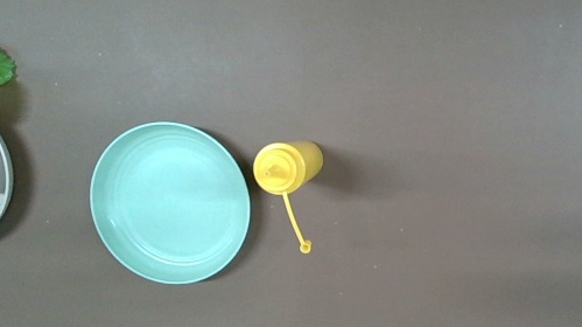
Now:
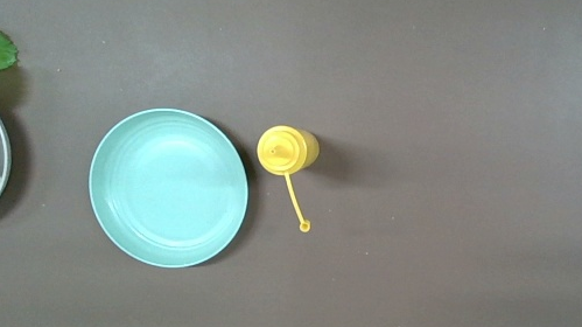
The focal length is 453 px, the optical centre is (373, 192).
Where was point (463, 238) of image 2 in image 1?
[476, 250]
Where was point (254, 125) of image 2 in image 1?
[255, 136]
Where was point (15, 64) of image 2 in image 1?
[13, 79]
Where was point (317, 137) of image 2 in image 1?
[321, 146]
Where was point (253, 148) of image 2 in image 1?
[252, 164]
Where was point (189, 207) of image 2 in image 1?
[192, 221]
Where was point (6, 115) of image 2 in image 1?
[6, 131]
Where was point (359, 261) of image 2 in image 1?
[368, 274]
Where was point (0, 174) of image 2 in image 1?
[3, 191]
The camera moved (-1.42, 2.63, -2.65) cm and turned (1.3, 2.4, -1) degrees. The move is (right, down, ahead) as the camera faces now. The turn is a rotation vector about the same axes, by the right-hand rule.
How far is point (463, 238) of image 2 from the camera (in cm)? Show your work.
Same point in image 1: (476, 250)
Lens distortion: small
With the camera's turn undone = (476, 250) rotated by (-1.3, -2.4, 1) degrees = (455, 262)
Shift in y = 262 - 238 = 24 px
Pixels from centre = 262 - 192 = 70 px
Depth = (focal length × move down - pixels from centre × move ahead) / shift = (453 × 2.63 - 70 × (-2.65)) / 24 = (1191.39 - (-185.5)) / 24 = 1376.89 / 24 = 57.4 cm
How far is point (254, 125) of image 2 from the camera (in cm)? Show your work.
Same point in image 1: (255, 136)
Lens distortion: small
With the camera's turn undone = (255, 136) rotated by (-1.3, -2.4, 1) degrees = (236, 144)
Shift in y = 144 - 125 = 19 px
Pixels from centre = 144 - 192 = -48 px
Depth = (focal length × move down - pixels from centre × move ahead) / shift = (453 × 2.63 - (-48) × (-2.65)) / 19 = (1191.39 - 127.2) / 19 = 1064.19 / 19 = 56.0 cm
